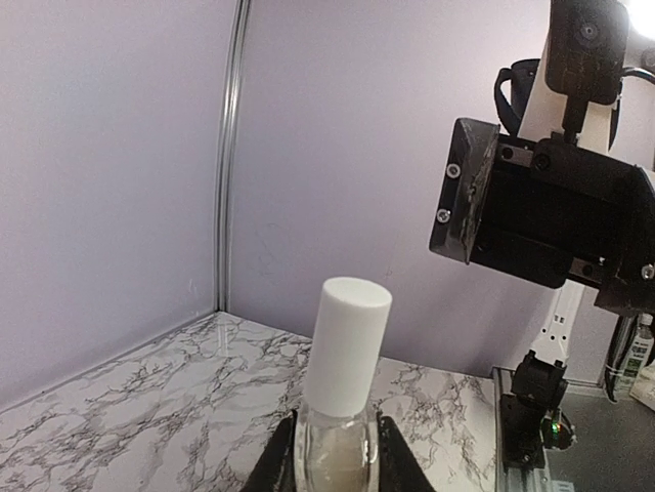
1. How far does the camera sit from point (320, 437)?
0.077 m
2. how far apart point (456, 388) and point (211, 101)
0.863 m
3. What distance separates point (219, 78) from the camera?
0.784 m
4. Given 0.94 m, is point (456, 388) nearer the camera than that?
Yes
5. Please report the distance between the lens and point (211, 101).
0.778 m
